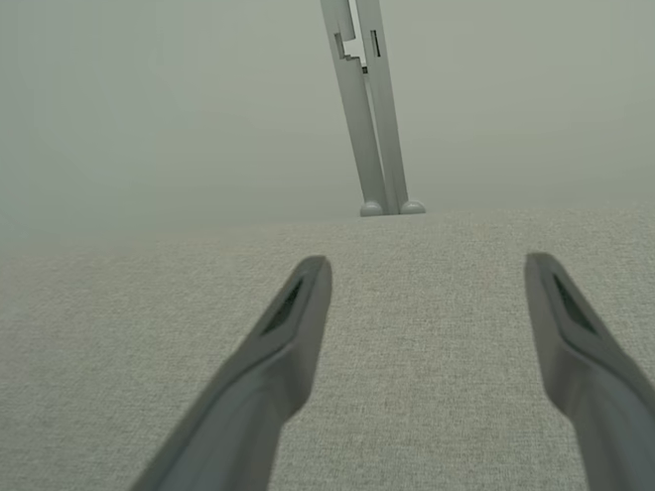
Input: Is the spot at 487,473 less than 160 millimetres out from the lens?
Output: No
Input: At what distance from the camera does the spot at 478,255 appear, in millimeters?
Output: 372 millimetres
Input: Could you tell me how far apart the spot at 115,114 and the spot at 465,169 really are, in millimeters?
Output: 578 millimetres
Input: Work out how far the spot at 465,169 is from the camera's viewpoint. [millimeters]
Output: 723 millimetres
